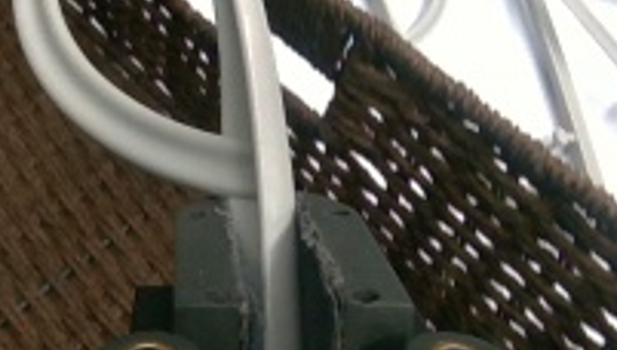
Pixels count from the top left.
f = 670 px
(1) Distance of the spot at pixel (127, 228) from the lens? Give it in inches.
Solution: 11 inches
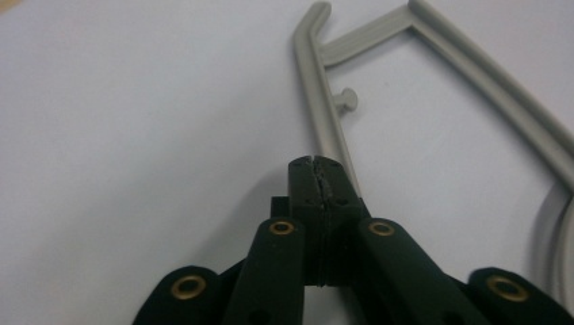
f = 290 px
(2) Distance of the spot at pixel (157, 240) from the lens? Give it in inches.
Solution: 5 inches
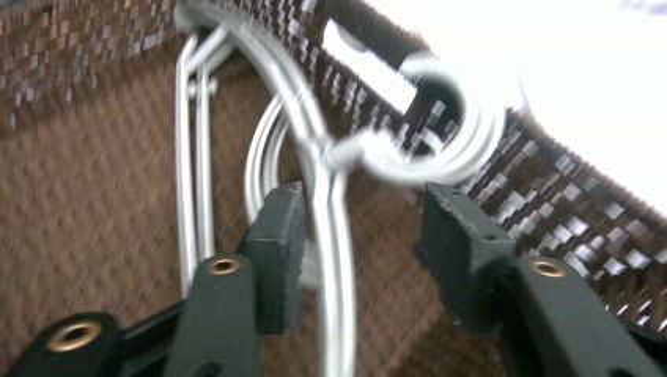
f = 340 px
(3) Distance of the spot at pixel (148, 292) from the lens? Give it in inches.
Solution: 9 inches
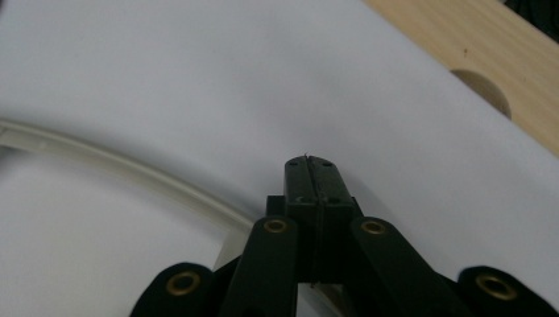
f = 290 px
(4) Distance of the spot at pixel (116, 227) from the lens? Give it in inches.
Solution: 4 inches
